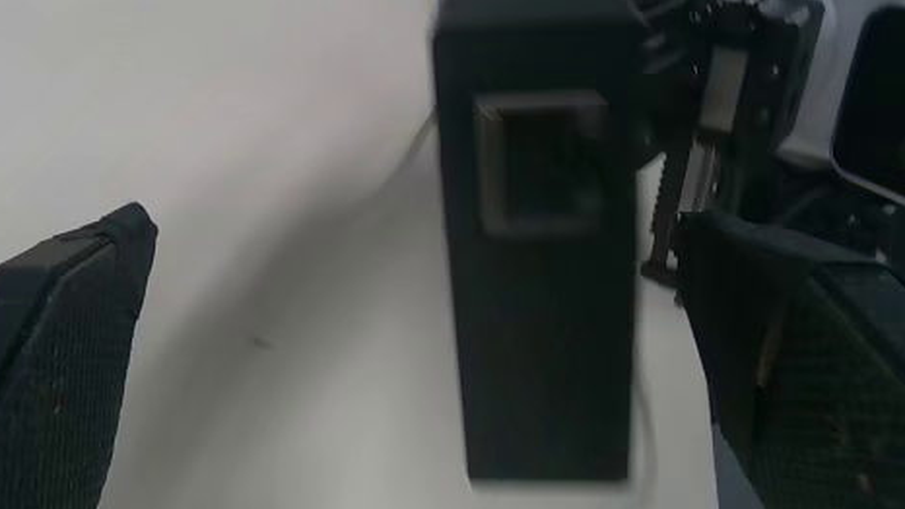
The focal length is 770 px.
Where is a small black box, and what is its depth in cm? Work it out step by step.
Position in the image: (538, 32)
Endpoints: (445, 208), (634, 208)
Apparent size = 634 - 445 = 189 px
Actual size ≈ 2.1 cm
Depth = focal length × actual size / apparent size = 770 × 2.1 / 189 = 8.6 cm
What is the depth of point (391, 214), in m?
0.290
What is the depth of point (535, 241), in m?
0.087
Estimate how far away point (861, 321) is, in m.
0.066
